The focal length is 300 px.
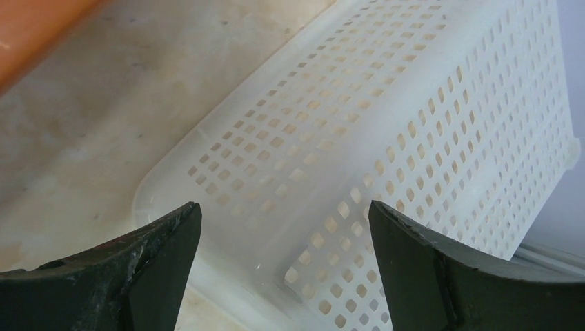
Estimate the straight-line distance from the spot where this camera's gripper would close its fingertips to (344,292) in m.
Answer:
0.052

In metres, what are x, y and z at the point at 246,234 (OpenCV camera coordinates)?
(-0.021, 0.030, 0.135)

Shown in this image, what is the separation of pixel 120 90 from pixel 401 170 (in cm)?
16.4

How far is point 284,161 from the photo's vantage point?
15.4 centimetres

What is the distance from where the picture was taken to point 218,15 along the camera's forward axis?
191 mm

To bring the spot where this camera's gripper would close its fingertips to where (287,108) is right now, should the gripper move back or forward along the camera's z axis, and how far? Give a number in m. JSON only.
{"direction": "forward", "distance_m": 0.032}

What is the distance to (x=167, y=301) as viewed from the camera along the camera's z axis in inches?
4.20

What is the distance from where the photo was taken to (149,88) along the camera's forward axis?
0.585ft

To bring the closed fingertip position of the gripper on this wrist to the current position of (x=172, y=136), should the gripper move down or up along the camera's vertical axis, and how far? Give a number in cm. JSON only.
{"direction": "up", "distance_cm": 4.0}

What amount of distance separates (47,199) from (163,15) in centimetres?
12.3

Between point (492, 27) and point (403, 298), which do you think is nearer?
point (403, 298)

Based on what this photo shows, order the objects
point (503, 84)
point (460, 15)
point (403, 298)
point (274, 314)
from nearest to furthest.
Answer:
point (403, 298) < point (274, 314) < point (460, 15) < point (503, 84)

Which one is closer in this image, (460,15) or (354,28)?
(460,15)

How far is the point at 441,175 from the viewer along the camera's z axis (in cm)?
17.9

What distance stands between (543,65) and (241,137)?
0.769ft

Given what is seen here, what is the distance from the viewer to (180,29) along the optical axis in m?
0.181

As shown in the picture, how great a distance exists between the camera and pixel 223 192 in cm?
15.5

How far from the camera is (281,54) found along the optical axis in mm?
216

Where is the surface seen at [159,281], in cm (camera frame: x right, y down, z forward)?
(-4.5, 3.8, 10.0)

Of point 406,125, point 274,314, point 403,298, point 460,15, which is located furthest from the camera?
point 460,15

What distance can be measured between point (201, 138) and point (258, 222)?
3.27 inches

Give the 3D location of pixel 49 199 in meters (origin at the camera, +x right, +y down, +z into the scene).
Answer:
(-0.135, 0.018, 0.163)

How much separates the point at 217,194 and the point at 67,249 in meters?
0.099

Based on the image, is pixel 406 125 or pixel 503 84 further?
pixel 503 84

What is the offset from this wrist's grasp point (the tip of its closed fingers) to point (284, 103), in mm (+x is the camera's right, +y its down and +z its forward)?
(-1, -60, 36)

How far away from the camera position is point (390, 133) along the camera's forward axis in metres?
0.150

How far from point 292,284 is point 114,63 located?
0.154 metres
